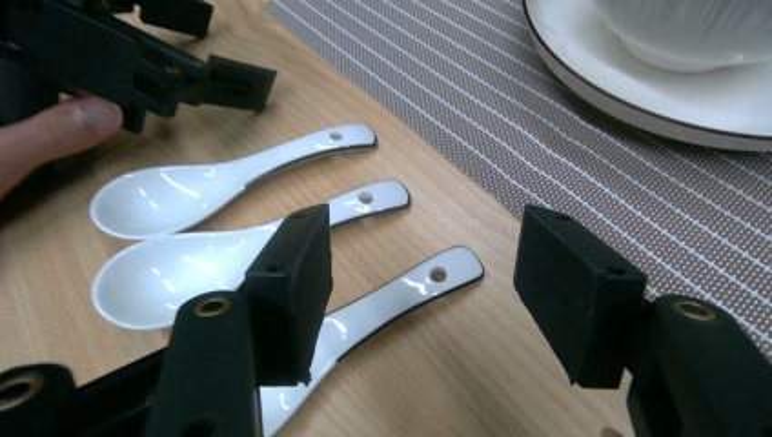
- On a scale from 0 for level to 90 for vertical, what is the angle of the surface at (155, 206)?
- 20 deg
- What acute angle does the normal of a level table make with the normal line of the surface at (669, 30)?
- 72 deg
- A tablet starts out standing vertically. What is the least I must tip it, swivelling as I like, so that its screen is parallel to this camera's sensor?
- 60 deg
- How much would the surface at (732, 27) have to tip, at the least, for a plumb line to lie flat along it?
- 10 deg
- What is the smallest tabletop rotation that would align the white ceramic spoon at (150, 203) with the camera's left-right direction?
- 21 deg
